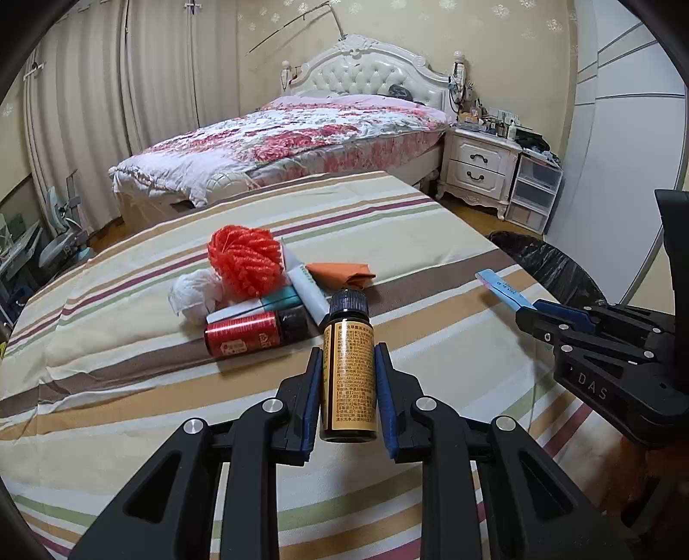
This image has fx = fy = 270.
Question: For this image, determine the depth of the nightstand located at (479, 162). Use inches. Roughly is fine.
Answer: Roughly 58 in from the viewpoint.

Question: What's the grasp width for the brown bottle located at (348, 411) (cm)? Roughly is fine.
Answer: I'd put it at 2 cm.

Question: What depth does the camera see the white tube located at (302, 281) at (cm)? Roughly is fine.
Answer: The depth is 20 cm.

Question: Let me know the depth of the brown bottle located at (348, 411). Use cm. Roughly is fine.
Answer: That's 9 cm.

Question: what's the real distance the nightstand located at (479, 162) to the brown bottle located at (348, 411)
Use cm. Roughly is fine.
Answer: About 189 cm.

